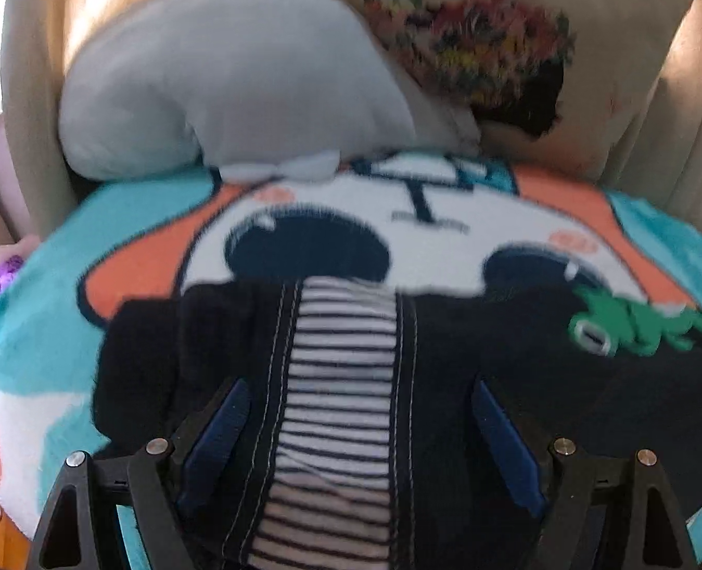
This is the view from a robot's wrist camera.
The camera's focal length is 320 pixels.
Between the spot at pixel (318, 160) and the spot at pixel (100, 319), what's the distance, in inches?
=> 8.0 in.
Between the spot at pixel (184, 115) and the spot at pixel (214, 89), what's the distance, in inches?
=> 1.6 in.
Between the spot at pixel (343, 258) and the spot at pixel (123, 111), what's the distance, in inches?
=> 9.5 in.
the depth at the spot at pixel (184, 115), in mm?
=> 215 mm.
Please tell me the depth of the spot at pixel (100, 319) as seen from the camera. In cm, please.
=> 14.4 cm.
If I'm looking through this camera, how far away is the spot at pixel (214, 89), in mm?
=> 195 mm.
